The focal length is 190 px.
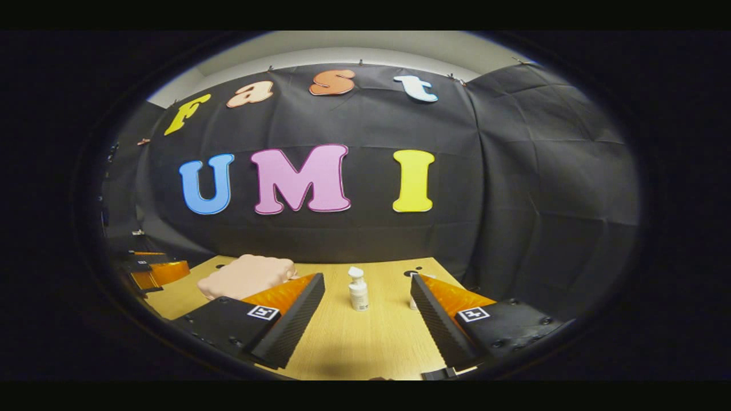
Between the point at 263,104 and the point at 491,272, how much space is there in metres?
1.36

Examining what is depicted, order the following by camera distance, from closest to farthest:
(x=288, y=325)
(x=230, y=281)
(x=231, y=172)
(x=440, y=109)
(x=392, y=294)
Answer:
(x=288, y=325), (x=230, y=281), (x=392, y=294), (x=231, y=172), (x=440, y=109)

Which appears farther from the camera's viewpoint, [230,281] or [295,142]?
[295,142]

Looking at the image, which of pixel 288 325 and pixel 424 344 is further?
pixel 424 344

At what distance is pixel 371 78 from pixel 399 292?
0.98m

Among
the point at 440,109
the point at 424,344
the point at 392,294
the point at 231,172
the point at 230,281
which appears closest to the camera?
the point at 424,344

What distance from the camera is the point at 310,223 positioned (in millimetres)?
662

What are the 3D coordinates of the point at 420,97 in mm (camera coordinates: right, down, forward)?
(254, -576, 689)

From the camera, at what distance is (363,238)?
2.289ft

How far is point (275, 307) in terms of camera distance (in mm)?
81

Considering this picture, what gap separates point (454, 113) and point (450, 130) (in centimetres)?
12.8

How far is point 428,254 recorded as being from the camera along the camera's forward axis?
0.74 m

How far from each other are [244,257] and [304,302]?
522 millimetres

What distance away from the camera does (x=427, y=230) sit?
722 mm

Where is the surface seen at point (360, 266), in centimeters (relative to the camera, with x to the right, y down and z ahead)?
(-2.1, 28.0, 70.2)

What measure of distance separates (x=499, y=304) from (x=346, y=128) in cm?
71.6

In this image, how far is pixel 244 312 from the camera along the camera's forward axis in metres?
0.06

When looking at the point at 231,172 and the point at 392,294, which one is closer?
the point at 392,294

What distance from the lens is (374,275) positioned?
630 mm

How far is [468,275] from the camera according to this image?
782 millimetres

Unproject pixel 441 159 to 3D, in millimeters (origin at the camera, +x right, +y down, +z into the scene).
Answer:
(317, -219, 698)

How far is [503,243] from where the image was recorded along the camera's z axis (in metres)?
0.64

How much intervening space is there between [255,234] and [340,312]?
1.583 feet
